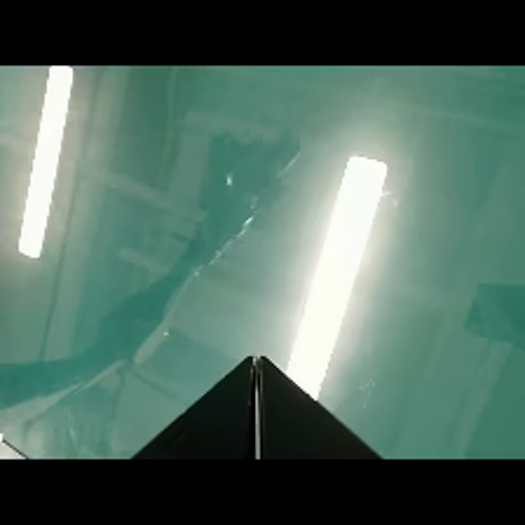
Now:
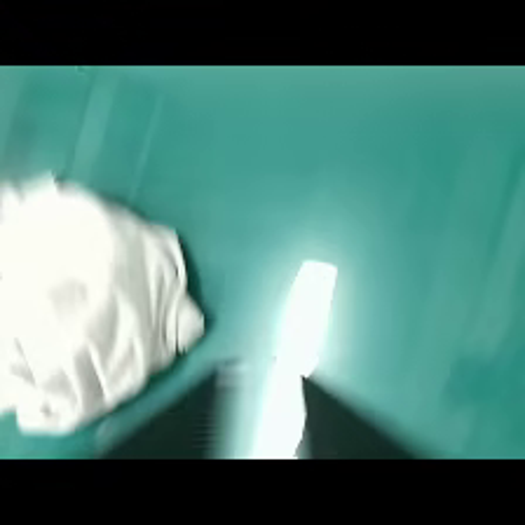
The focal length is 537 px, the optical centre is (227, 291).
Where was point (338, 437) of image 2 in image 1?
on the gripper
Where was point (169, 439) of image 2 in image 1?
on the gripper
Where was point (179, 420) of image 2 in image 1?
on the gripper
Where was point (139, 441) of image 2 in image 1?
on the gripper
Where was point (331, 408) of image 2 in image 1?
on the gripper
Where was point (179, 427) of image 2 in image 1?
on the gripper
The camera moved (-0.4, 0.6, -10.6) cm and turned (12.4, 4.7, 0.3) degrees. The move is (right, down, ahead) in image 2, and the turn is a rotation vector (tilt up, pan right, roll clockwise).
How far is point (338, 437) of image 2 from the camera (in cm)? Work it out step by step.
Match in image 1: it moves with the camera, so can't triangulate
Depth ~ 11.2 cm
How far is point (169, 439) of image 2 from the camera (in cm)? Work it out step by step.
Match in image 1: it moves with the camera, so can't triangulate
Depth ~ 11.2 cm
